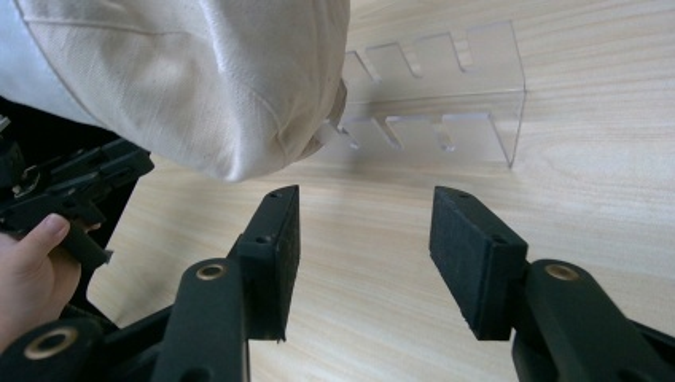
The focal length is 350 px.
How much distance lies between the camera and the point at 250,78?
0.141 metres

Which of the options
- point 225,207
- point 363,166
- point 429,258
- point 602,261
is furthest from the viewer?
point 225,207

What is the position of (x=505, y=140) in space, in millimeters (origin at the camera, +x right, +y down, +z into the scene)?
(119, -35, 244)

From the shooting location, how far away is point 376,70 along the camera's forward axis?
29.5cm

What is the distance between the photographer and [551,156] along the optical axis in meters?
0.224

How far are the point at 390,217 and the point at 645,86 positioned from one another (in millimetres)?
180

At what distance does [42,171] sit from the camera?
1.062 feet

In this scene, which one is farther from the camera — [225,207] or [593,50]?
[225,207]

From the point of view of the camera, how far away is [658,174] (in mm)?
189

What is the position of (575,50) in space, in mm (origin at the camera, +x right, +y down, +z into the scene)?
(167, -98, 240)

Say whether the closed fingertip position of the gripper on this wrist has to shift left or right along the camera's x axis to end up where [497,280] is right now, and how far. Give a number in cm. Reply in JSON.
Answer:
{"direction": "right", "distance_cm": 2.5}

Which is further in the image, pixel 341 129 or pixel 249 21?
pixel 341 129

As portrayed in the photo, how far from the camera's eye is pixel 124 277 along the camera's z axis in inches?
18.71

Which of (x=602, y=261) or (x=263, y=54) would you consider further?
(x=602, y=261)

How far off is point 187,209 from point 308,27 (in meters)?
0.355

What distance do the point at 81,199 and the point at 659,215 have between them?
41.4 cm

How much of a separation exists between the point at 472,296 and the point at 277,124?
112 mm

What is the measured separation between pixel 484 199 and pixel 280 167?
143 millimetres

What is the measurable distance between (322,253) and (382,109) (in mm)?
143

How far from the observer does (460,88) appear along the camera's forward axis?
274 mm

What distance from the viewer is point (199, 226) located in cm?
42.1

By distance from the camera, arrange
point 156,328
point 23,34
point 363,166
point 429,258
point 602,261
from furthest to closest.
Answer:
point 363,166 > point 429,258 > point 602,261 > point 23,34 > point 156,328

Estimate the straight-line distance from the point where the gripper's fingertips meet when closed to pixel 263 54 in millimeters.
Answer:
79

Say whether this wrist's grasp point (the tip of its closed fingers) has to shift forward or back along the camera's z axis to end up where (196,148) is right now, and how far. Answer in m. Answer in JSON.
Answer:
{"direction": "forward", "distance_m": 0.059}

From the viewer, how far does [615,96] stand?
215 mm

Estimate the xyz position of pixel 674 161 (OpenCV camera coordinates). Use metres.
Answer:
(0.184, -0.016, 0.188)

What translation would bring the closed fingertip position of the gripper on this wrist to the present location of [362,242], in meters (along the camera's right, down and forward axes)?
(0.012, 0.036, 0.170)
